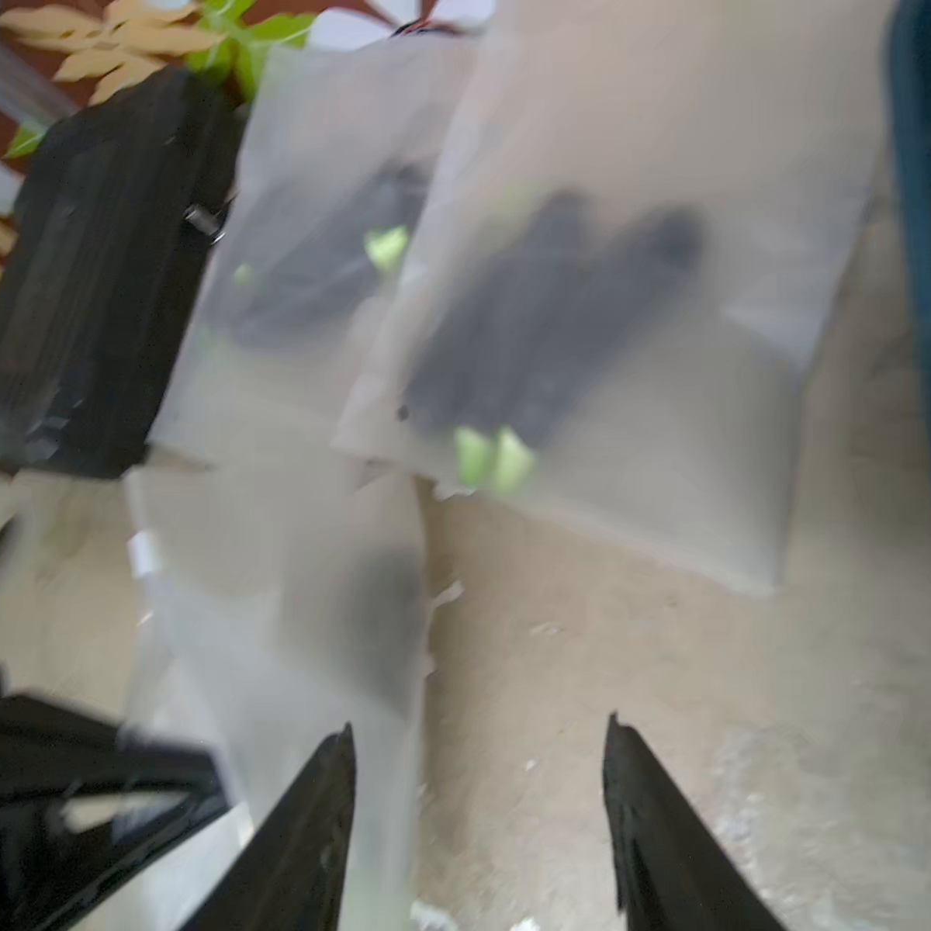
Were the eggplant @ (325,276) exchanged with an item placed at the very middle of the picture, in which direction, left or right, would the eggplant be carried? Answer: Right
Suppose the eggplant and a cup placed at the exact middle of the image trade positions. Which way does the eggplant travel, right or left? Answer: Right
